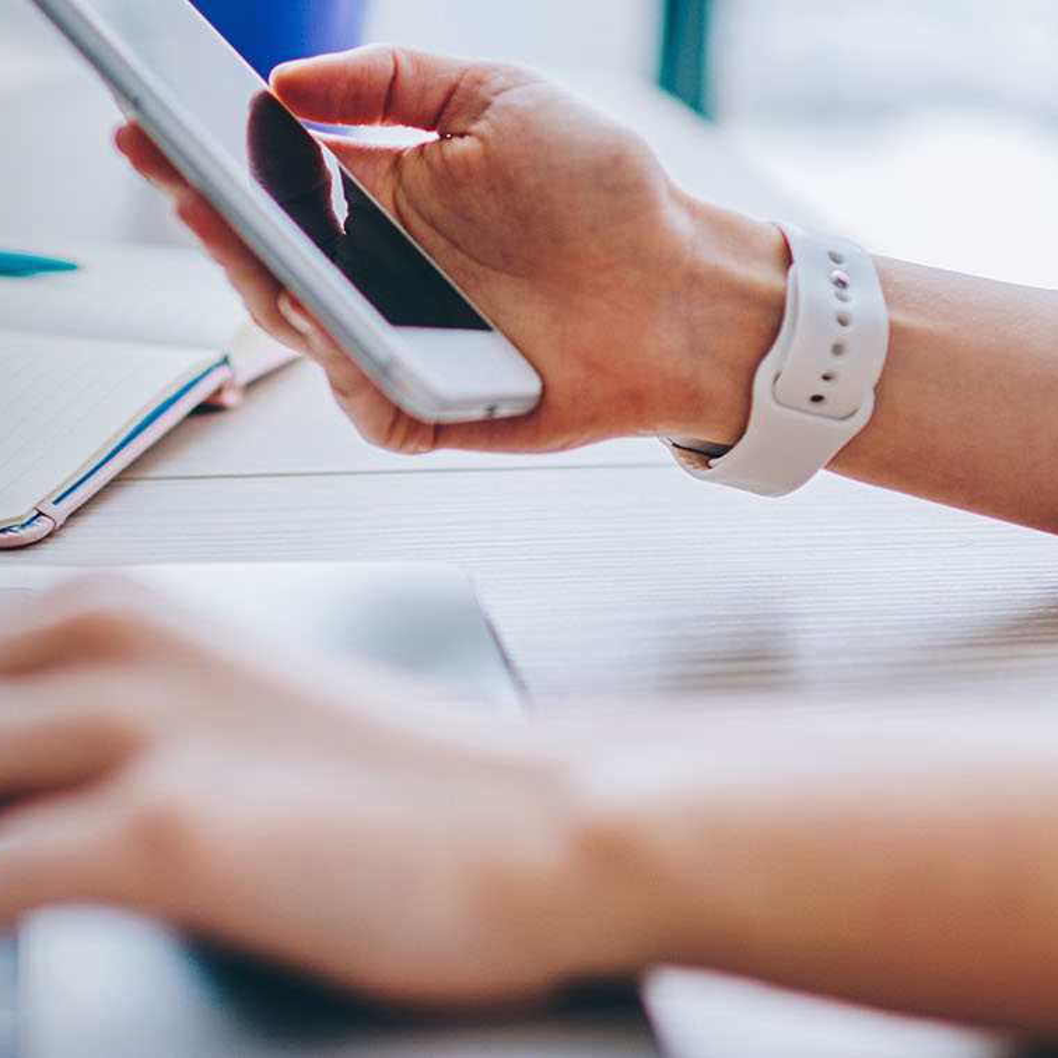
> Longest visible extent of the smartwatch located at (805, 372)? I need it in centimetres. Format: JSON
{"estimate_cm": 6.2}
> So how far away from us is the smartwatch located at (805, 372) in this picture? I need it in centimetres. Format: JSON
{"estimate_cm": 41.4}
